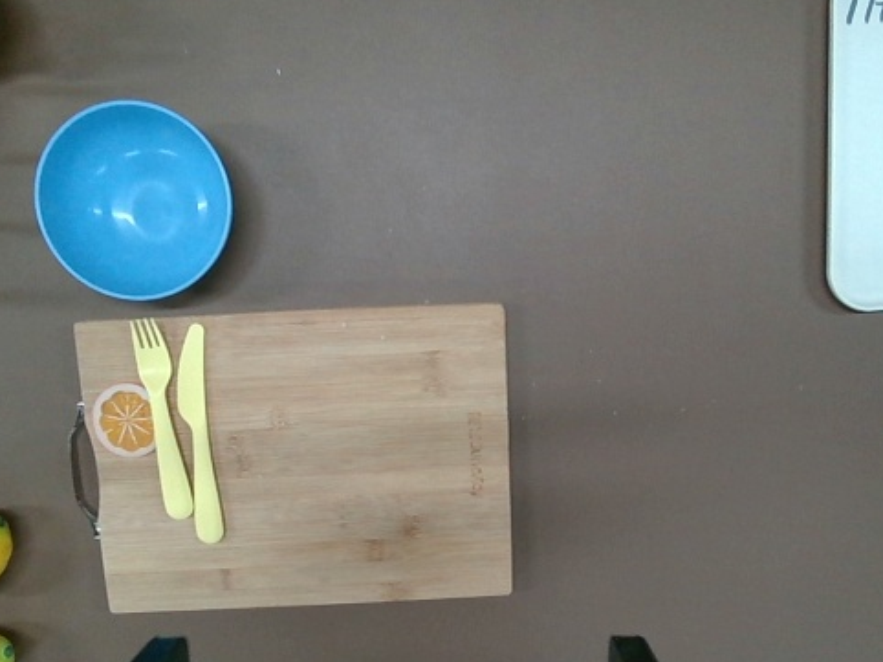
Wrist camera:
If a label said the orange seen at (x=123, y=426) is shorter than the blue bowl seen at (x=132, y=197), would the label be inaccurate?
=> no
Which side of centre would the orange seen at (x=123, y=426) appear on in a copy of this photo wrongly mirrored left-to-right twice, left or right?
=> left
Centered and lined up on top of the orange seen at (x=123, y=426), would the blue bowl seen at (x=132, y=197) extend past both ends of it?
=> yes
